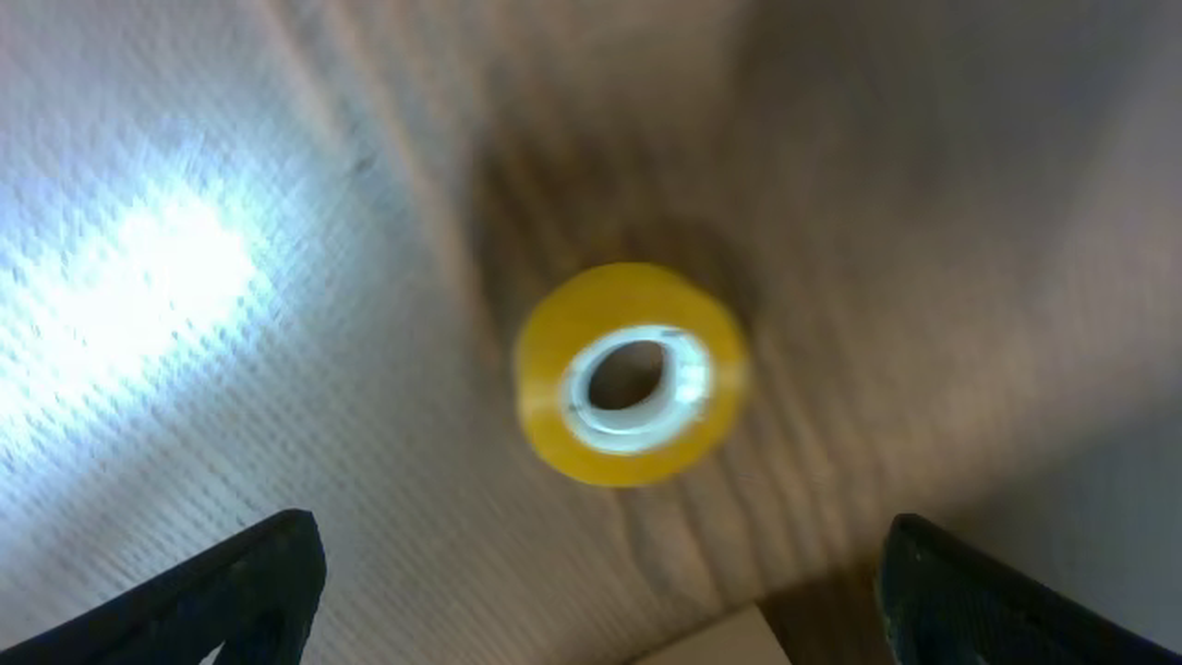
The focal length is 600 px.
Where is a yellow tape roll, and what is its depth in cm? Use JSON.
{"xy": [630, 303], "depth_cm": 13.7}
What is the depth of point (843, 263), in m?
0.161
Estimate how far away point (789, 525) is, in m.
0.192
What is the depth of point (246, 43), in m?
0.118
